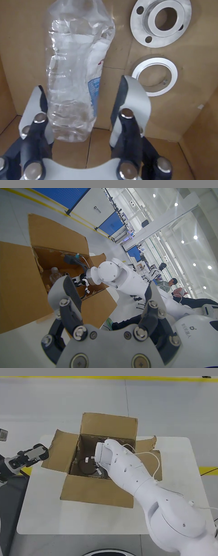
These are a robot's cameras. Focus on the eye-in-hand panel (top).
[request] What is the distance between the camera and the metal flange @ column 161, row 19 (inches)?
[reply] That's 5.2 in.
[request] From the metal flange @ column 161, row 19, how far is the spot at pixel column 210, row 140 (inches)?
[reply] My estimate is 6.4 in.
[request] Need depth of the spot at pixel column 210, row 140 from the camera. Measure in inches.
[reply] 7.2 in.
[request] distance from camera to the spot at pixel column 193, row 36 (inches)?
[reply] 5.6 in, roughly.
[request] The spot at pixel column 22, row 28 is it farther from camera than the spot at pixel column 16, row 153? Yes or no?
[reply] yes
